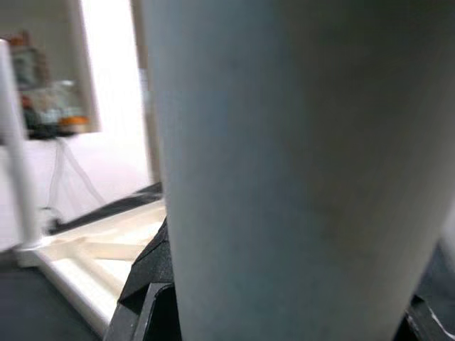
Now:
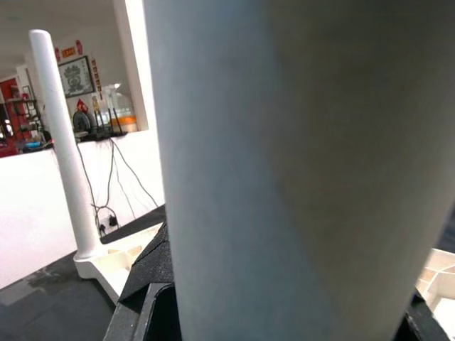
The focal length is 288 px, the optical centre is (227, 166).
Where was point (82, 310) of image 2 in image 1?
[23, 293]
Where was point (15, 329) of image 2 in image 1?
out of view
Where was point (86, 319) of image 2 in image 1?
[27, 300]
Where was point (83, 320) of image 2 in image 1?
[24, 302]
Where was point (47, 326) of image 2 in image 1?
out of view
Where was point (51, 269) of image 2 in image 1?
out of view
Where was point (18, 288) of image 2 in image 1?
out of view
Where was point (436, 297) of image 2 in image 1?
hidden
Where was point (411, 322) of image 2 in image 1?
on the gripper
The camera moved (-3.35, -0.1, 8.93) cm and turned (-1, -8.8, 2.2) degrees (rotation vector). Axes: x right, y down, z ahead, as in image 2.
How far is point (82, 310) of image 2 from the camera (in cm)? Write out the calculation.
Match in image 1: (23, 293)
Lens distortion: small
Without the rotation = (23, 293) rotated by (1, 8.8, -2.2) degrees = (89, 283)
Shift in y = 283 - 310 = -27 px
Pixels from centre = 283 - 166 = 117 px
Depth = (focal length * move down - pixels from centre * move ahead) / shift = (288 * (-0.1) - 117 * 8.93) / (-27) = (-28.8 - 1044.81) / (-27) = -1073.61 / (-27) = 39.8 cm
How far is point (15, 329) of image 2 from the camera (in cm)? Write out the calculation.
Match in image 1: out of view, so can't triangulate
Depth ~ 39.4 cm
